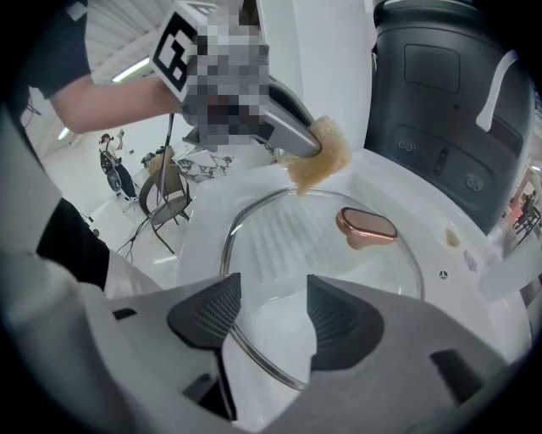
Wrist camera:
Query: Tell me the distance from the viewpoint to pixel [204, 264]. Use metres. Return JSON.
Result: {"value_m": 0.14}
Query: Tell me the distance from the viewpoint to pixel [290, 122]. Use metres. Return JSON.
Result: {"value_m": 0.10}
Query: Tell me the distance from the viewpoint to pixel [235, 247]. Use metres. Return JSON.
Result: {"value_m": 0.17}
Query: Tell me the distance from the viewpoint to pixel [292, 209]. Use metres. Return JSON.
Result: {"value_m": 0.24}
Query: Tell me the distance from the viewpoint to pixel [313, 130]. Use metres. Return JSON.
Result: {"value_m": 0.12}
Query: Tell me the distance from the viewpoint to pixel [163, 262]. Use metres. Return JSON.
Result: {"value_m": 1.08}
